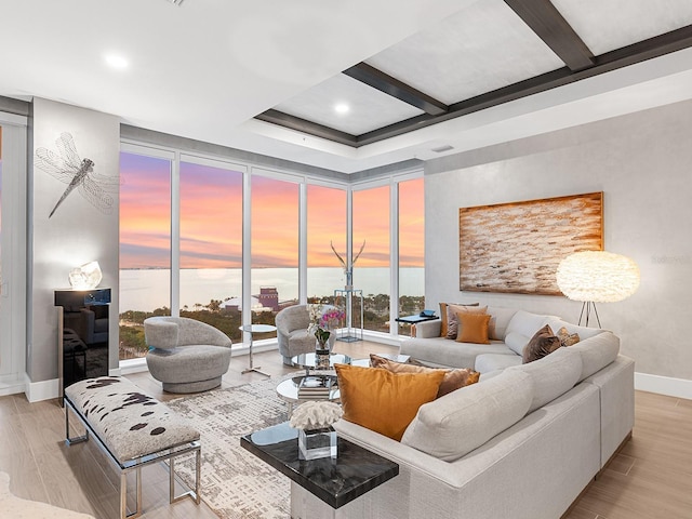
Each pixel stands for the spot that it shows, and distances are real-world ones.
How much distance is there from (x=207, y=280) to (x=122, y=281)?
3.55 feet

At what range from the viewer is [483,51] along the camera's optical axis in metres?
3.64

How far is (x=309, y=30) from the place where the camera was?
2.80 m

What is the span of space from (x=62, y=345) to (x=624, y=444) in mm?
4885

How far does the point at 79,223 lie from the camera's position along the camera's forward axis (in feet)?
13.7

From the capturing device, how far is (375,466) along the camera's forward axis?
1.45 meters

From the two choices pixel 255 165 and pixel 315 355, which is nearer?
pixel 315 355

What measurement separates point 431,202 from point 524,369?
4337mm

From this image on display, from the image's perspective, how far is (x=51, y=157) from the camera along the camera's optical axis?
399cm

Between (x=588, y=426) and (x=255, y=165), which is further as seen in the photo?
(x=255, y=165)

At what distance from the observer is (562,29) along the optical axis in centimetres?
319

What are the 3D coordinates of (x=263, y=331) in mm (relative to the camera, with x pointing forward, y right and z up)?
(4953, -1017, -884)

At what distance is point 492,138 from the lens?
514 cm

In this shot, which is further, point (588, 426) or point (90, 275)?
point (90, 275)

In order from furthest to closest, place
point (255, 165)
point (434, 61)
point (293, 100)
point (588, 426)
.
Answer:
point (255, 165), point (293, 100), point (434, 61), point (588, 426)

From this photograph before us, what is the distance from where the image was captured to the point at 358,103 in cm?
478

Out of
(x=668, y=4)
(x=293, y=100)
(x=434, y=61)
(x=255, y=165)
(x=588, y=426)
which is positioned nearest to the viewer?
(x=588, y=426)

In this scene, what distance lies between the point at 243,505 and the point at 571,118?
474 centimetres

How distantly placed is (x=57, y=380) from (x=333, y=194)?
16.2ft

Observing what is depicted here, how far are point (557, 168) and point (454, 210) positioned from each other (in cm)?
147

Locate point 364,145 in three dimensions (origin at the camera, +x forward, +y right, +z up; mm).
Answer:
(6090, 286, 1724)

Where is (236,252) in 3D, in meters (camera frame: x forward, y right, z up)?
(6.01, -1.64, 0.10)

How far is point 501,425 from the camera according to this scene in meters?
1.65
